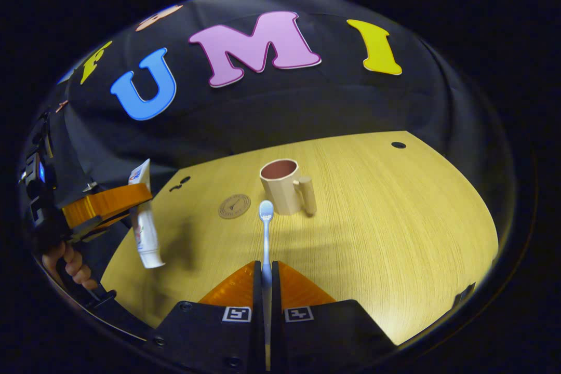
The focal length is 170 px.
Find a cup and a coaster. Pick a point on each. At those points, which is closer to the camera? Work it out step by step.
Cup: at (284, 187), depth ≈ 29.2 cm
Coaster: at (234, 206), depth ≈ 41.7 cm
Comparison: 29.2 < 41.7
Closer to the camera: cup
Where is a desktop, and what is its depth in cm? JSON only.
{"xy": [398, 233], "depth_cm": 20.8}
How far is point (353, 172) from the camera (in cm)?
37.7
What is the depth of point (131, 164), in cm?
60.3
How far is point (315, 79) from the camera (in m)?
0.387
